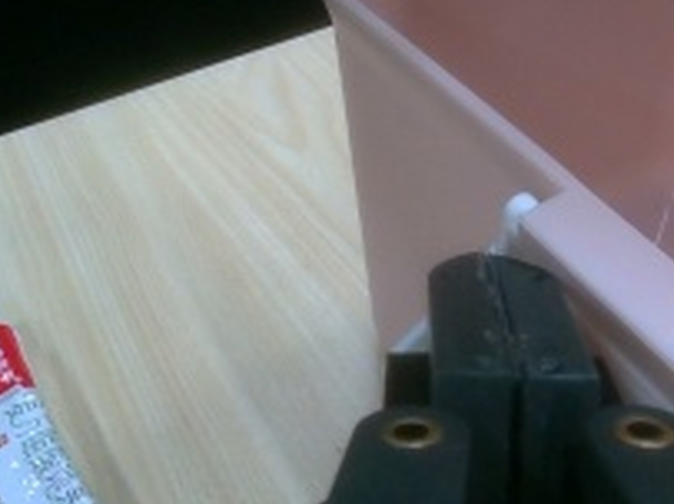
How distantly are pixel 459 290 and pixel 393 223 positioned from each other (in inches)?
3.49

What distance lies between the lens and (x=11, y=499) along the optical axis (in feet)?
0.655

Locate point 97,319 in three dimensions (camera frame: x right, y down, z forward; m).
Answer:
(-0.079, 0.023, 0.253)

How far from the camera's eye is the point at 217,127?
0.320m

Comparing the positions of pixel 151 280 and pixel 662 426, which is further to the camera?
pixel 151 280

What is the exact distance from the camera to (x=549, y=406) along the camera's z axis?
0.228ft

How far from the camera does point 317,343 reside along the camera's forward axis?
23.8cm

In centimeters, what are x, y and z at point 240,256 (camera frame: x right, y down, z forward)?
(-3.4, 0.2, 26.7)

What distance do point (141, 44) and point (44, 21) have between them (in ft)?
0.157

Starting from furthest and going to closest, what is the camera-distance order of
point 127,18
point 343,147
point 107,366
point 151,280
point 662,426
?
point 127,18 > point 343,147 > point 151,280 > point 107,366 > point 662,426

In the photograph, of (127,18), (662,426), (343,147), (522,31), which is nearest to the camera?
(662,426)

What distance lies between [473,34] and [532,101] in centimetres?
4.0

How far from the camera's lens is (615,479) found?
0.060 meters

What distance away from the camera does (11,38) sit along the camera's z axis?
36.8cm

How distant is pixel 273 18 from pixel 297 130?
152 mm

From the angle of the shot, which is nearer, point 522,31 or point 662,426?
point 662,426

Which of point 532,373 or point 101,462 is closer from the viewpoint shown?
point 532,373

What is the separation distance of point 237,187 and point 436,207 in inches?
6.65

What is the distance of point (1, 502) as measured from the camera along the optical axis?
0.201m

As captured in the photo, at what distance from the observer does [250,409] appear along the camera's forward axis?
224mm

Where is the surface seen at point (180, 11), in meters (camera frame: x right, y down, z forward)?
(-0.082, -0.129, 0.401)

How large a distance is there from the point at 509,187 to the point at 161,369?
6.65 inches

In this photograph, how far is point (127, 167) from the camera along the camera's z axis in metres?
0.306
